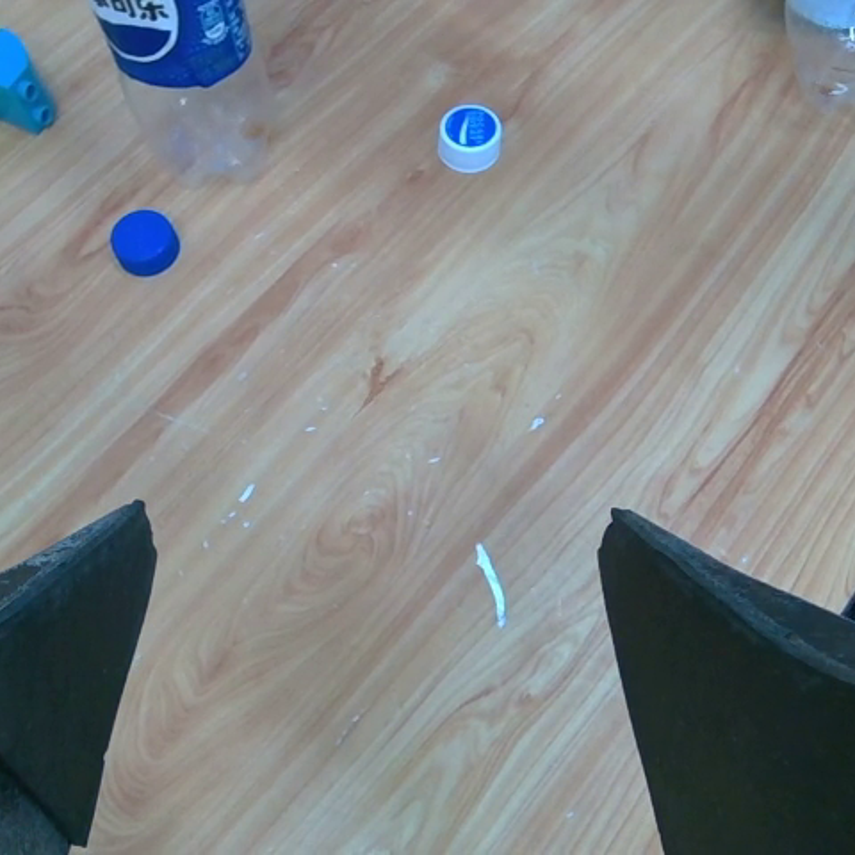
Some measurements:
### If the photo were rotated a quarter turn clockwise, would the blue cap seen at (146, 244) end up nearer the top or bottom?
Top.

### If the bottle seen at (195, 81) were knocked straight sideways toward the farther of the photo's left and right edges, which edge would it head for, left or right?
Right.

